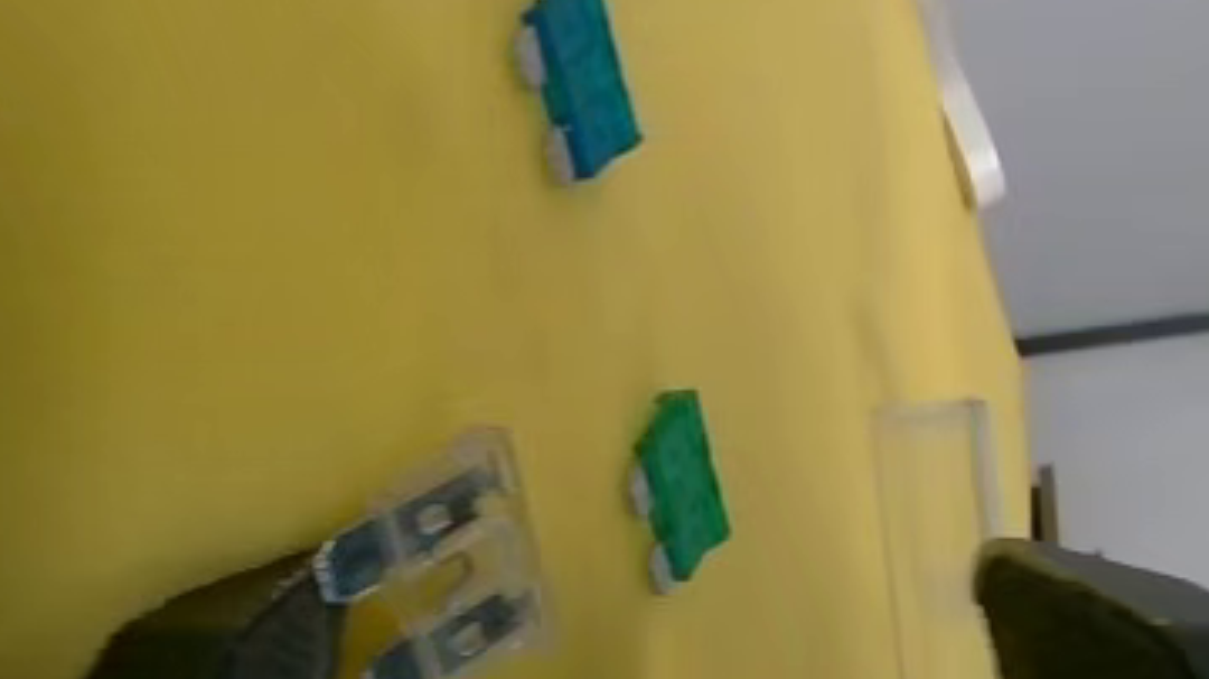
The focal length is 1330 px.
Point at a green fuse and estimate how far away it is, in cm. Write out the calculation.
Location: (680, 502)
Edges: (655, 408), (694, 572)
Size in the image = √((694 − 655)² + (572 − 408)²) = 169 px
Real size ≈ 1.9 cm
Depth = focal length × real size ÷ size in the image = 1330 × 1.9 ÷ 169 = 15.0 cm
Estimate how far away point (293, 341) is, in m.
0.09
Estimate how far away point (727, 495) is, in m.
0.17
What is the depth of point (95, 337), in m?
0.07
